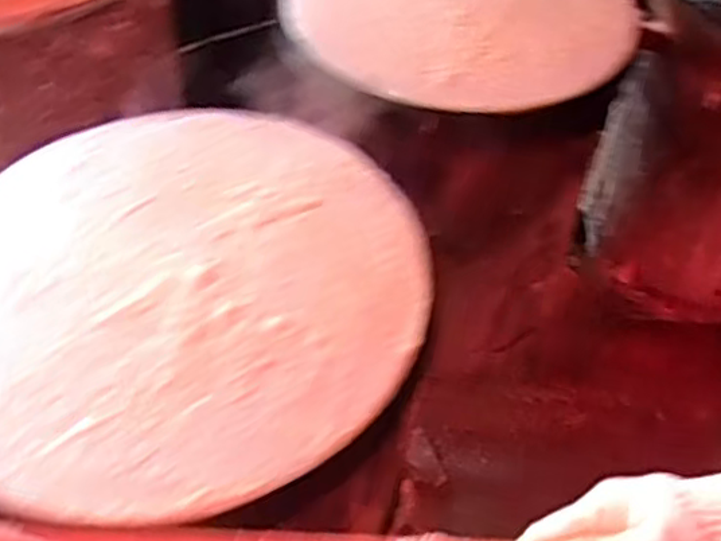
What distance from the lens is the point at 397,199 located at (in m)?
0.669

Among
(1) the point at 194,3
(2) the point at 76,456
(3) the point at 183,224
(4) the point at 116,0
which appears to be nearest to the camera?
(2) the point at 76,456

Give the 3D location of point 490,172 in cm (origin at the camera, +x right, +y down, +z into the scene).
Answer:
(13.8, -10.3, 83.0)

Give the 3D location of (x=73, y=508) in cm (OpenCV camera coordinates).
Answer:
(-17.5, 14.6, 51.4)

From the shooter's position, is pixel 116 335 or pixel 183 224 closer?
pixel 116 335

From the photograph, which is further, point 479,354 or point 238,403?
point 479,354

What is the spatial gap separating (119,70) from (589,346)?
2.952 ft

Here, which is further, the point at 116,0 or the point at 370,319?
the point at 116,0

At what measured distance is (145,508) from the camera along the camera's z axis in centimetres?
51.3

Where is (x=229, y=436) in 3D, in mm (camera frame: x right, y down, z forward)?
(-86, 110, 544)

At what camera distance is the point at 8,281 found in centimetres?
63.1

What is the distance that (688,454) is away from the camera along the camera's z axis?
60.79 inches

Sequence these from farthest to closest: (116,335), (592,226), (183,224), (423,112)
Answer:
(592,226), (423,112), (183,224), (116,335)

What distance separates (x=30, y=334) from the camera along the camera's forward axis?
1.948ft

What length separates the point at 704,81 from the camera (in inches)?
38.95

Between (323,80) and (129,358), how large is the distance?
1.175 feet

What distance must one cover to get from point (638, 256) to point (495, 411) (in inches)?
17.48

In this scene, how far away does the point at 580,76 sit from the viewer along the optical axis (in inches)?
33.55

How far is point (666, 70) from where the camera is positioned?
1.071 m

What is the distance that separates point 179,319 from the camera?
0.591 metres

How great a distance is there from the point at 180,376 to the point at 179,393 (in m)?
0.013

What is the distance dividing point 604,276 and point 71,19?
2.813ft

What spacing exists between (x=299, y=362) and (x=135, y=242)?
0.174 metres
